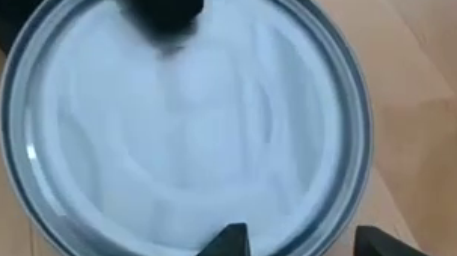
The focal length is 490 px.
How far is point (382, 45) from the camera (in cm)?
18.8
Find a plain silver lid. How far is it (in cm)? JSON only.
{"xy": [186, 121], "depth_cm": 12.2}
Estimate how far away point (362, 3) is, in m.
0.20
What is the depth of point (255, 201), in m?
0.12
